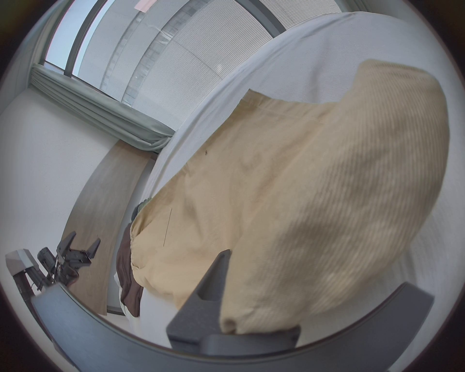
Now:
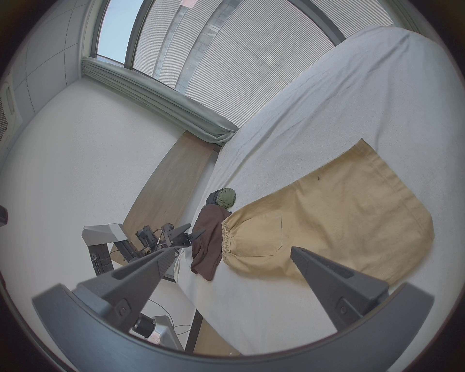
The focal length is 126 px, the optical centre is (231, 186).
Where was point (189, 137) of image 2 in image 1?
[123, 146]
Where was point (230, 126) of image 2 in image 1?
[167, 130]
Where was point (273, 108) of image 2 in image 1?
[204, 103]
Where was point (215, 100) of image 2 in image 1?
[149, 103]
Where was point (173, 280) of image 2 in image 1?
[122, 313]
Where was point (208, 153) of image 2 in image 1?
[143, 162]
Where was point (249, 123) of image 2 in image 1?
[183, 124]
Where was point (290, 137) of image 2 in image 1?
[207, 122]
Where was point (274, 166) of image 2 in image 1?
[186, 160]
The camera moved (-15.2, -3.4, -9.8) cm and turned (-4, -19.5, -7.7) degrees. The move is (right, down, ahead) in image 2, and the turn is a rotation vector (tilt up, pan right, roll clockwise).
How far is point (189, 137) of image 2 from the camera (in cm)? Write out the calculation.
Same point in image 1: (123, 146)
Lens distortion: too large to triangulate
Depth ≈ 131.9 cm
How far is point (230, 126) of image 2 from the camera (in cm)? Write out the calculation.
Same point in image 1: (167, 130)
Lens distortion: too large to triangulate
Depth ≈ 130.9 cm
